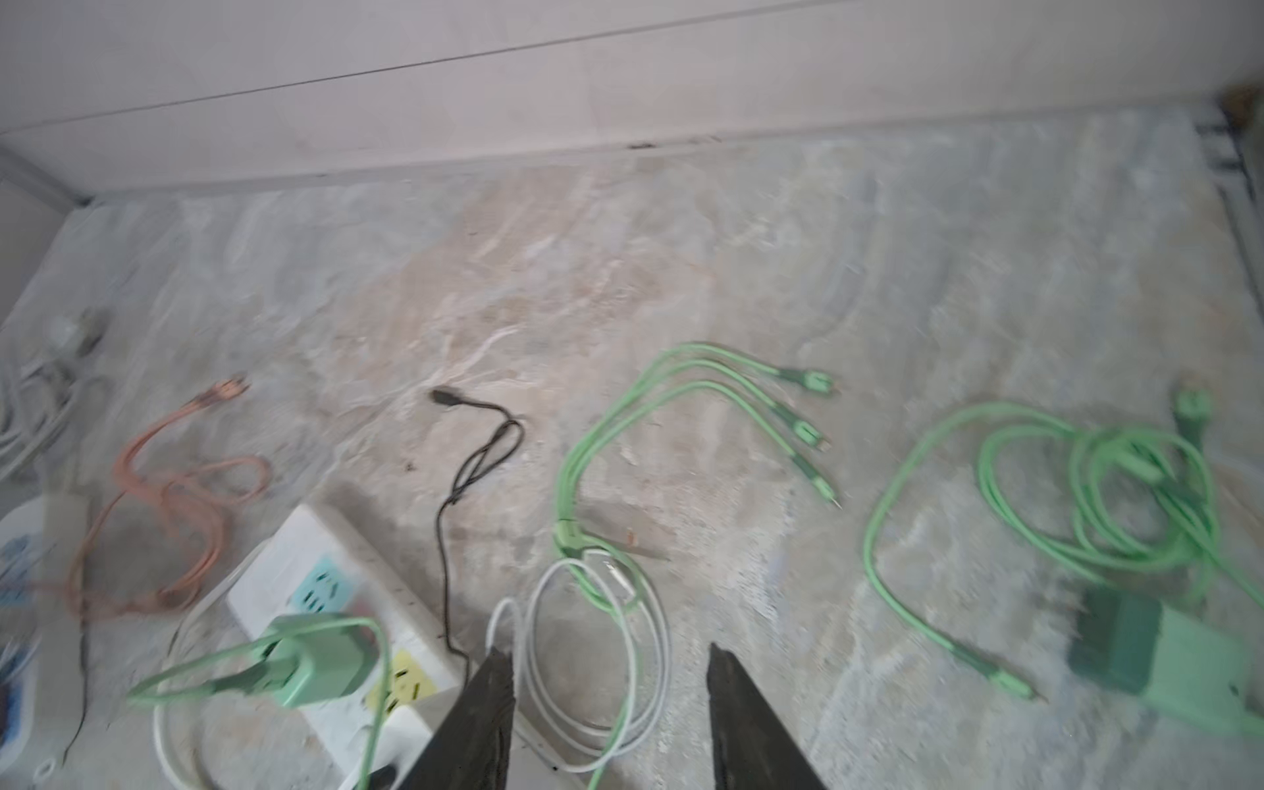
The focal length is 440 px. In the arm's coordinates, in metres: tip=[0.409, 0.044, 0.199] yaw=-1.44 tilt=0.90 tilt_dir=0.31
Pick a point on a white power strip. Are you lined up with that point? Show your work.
White power strip: at (318, 569)
Going straight down, the gripper lands at: (671, 651)
Offset right in the image ≈ -0.226 m
Offset up in the image ≈ 0.046 m
Image right, in the arm's axes = (cos(yaw), sin(yaw)) = (cos(-1.44), sin(-1.44)) = (0.130, -0.991)
Image up, in the arm's axes = (-sin(yaw), cos(yaw)) = (0.991, 0.130)
Move = offset right × image right + offset up × image up = -0.226 × (0.130, -0.991) + 0.046 × (0.991, 0.130) = (0.016, 0.230) m
New position = tip + move = (0.409, 0.044) + (0.016, 0.230) = (0.425, 0.274) m
Distance to move = √(0.016² + 0.230²) = 0.231 m
Lined up (within 0.02 m)? 0.231 ≥ 0.02, so no
